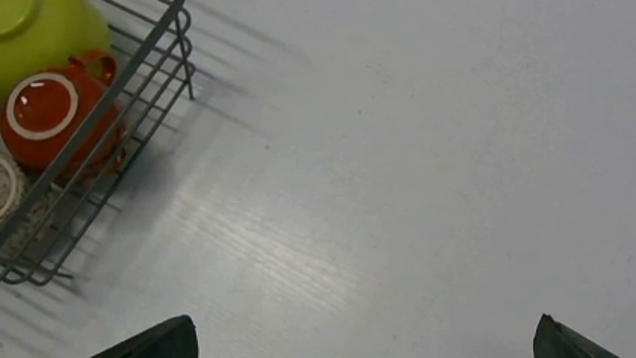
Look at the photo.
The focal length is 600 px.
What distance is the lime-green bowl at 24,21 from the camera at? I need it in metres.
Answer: 0.425 m
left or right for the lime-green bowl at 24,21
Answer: left
